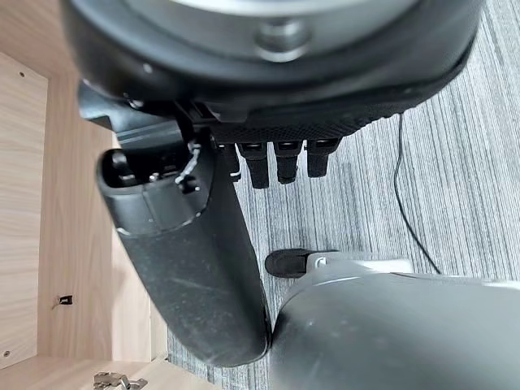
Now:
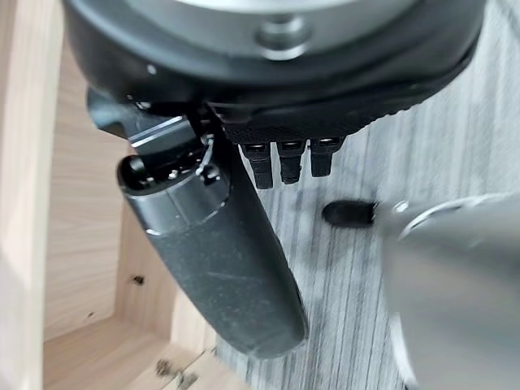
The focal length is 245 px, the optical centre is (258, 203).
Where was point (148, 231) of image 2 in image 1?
on the gripper
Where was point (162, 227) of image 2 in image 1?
moved
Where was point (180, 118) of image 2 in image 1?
moved
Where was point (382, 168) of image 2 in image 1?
hidden
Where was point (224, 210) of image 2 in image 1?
moved
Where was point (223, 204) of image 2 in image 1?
moved
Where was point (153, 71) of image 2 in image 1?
on the gripper
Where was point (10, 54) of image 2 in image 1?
out of view
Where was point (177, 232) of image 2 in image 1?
moved
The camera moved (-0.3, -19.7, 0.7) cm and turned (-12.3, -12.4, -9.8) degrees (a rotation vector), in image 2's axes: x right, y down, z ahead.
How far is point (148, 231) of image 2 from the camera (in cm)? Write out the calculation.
Match in image 1: it moves with the camera, so can't triangulate
Depth ≈ 6.2 cm
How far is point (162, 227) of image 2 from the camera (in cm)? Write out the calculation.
Match in image 1: it moved, so can't triangulate
Depth ≈ 6.0 cm
